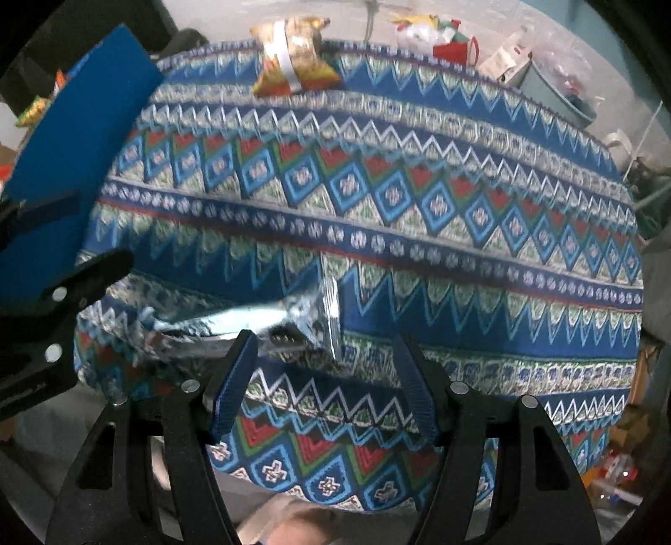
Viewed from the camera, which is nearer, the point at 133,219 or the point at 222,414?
the point at 222,414

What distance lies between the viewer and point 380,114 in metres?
0.191

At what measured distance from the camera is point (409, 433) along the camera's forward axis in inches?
5.33

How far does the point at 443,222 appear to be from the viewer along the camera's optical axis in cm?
17.6

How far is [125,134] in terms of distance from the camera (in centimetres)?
19.2

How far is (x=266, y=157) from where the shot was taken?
7.53 inches

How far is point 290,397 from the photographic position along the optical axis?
0.482 feet

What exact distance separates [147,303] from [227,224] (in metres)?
0.091

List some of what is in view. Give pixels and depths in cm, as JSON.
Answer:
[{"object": "desk", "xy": [461, 235], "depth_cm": 17.3}]

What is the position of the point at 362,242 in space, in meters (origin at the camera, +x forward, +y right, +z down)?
(0.177, 0.026, -0.020)

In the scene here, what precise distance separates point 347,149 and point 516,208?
15.3 cm

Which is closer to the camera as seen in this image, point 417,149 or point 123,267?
point 123,267

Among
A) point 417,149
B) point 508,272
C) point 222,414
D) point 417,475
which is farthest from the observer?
point 417,149

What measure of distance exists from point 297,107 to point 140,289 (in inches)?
8.04

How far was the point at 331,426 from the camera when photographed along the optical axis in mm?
140

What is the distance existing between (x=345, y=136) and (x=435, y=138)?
77mm

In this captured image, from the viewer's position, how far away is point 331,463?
12.8 cm

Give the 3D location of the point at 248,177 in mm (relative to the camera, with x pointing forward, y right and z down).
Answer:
(189, -60, -74)
